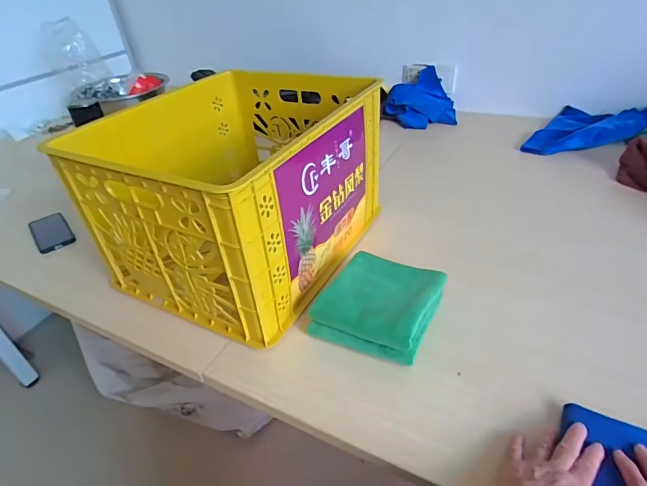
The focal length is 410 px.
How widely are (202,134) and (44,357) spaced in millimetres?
1537

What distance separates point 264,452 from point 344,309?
99.9 cm

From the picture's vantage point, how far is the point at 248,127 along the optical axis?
106.8 centimetres

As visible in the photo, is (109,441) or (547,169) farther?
(109,441)

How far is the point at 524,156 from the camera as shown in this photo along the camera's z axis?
3.974 ft

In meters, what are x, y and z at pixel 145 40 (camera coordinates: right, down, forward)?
(-1.049, -1.197, 2.417)

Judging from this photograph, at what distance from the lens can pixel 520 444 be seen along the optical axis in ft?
1.57

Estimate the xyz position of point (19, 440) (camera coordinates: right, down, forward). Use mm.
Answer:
(-1337, 867, 1802)

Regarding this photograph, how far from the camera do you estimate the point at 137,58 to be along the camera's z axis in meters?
2.45

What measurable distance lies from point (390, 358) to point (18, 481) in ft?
6.74

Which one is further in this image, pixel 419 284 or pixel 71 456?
pixel 71 456

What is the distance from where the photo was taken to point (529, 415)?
0.51m

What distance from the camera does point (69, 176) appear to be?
65.1 cm

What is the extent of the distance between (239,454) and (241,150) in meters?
1.04

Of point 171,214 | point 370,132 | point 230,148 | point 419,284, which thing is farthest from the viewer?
point 230,148

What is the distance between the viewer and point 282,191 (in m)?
0.56

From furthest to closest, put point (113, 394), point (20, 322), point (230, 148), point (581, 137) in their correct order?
point (20, 322) > point (113, 394) > point (581, 137) > point (230, 148)

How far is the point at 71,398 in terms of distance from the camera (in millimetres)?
1914

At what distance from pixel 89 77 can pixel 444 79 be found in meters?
1.45

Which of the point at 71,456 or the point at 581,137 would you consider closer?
the point at 581,137

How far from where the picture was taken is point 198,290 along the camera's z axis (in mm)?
644

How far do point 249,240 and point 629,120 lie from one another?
4.246 ft

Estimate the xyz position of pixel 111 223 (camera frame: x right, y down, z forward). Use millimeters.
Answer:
(-346, -32, 669)
